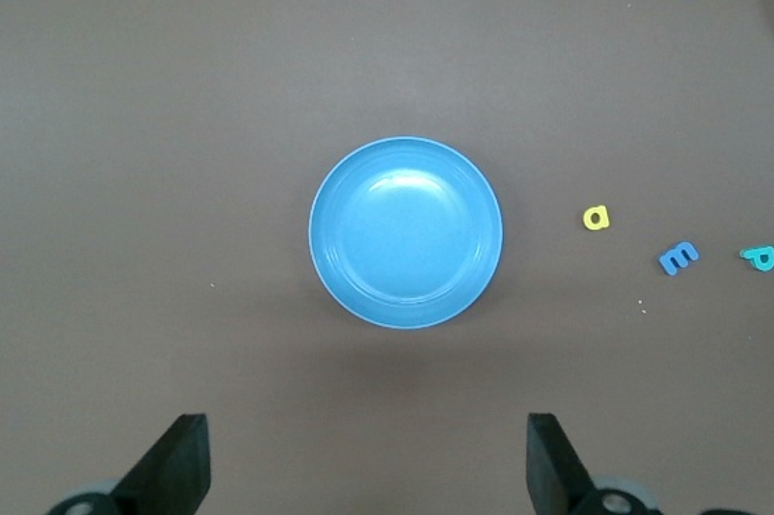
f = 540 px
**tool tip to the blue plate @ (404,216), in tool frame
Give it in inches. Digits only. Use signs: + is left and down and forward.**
(-0.4, -1.3, 16.1)

